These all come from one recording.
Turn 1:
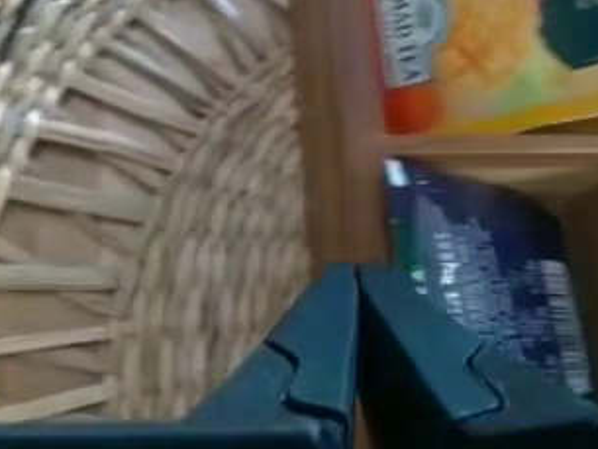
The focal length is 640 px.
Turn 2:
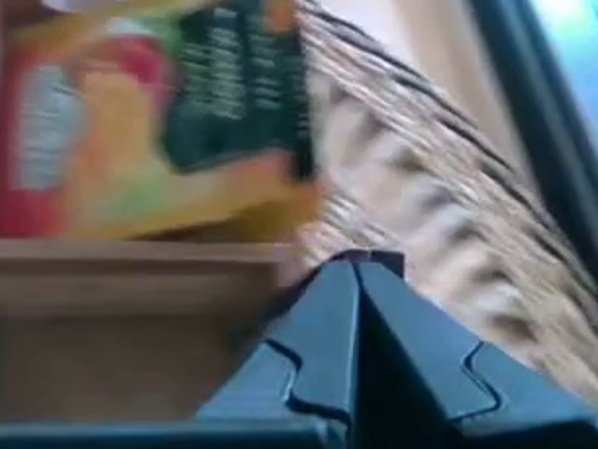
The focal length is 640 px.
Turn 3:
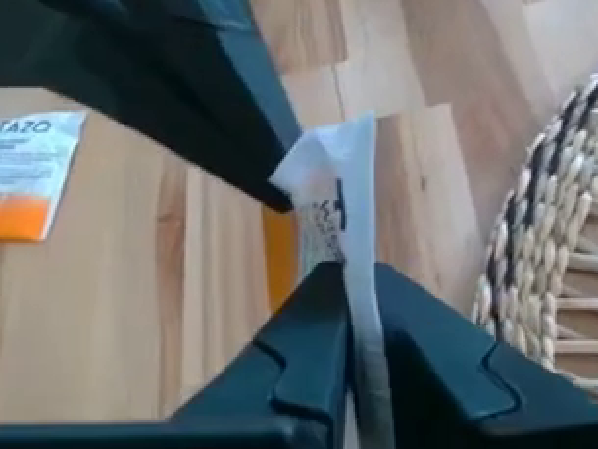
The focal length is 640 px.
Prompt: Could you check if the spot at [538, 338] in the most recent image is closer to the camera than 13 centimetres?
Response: no

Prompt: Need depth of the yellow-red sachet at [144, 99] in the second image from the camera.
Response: 13.9 centimetres

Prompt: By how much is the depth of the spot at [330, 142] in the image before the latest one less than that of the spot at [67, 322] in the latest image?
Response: 8.0 centimetres

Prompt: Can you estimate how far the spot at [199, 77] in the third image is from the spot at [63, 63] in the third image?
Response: 2.8 centimetres

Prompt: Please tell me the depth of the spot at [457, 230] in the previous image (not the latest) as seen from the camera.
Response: 22.1 centimetres

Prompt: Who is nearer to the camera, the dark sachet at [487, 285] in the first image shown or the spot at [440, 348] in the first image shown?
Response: the spot at [440, 348] in the first image shown

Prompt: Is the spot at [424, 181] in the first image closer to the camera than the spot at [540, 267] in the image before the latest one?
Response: yes

